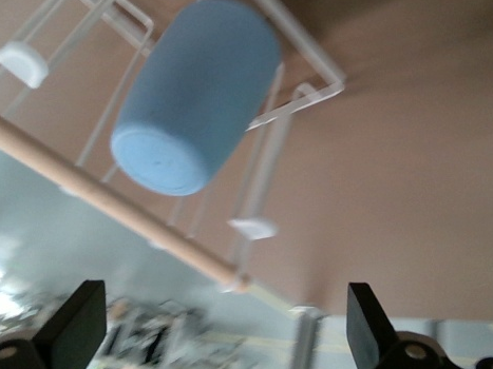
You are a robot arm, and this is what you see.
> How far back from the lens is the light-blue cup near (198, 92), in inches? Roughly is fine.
9 in
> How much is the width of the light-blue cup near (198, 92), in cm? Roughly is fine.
7 cm
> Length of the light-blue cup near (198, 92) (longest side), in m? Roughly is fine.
0.13 m
